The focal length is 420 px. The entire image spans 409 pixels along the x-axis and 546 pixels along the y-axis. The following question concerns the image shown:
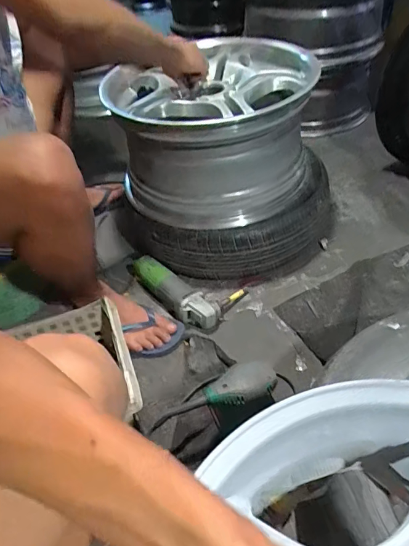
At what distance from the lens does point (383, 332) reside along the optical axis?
654 millimetres

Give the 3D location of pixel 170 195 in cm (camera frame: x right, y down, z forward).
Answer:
(-7.1, -16.4, 88.7)

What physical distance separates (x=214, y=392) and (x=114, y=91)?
37.36 inches

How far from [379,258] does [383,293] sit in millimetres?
140

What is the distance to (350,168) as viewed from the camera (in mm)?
1370

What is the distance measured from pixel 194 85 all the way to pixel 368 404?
793mm

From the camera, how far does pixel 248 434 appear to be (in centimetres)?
38.5

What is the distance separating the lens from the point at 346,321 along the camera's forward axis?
890 millimetres

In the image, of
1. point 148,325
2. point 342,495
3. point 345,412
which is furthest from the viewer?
point 148,325

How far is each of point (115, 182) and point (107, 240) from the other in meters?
0.267

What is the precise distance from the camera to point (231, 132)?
75.4 centimetres

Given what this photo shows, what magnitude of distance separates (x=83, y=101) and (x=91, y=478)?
6.523ft

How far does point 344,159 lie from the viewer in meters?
1.407

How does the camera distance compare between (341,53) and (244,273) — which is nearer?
(244,273)

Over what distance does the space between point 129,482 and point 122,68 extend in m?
1.030

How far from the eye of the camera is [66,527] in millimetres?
360

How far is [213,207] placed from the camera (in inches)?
35.01

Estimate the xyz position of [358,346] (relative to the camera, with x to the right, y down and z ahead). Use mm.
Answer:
(235, 112, 645)

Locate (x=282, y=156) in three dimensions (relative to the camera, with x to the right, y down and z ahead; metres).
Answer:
(0.165, -0.247, 0.889)

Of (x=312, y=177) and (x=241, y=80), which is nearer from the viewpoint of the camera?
(x=241, y=80)

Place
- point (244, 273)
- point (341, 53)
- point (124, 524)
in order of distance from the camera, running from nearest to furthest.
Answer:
point (124, 524) → point (244, 273) → point (341, 53)

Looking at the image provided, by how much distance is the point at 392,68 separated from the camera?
1.103m

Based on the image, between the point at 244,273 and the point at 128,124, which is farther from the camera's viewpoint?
the point at 244,273
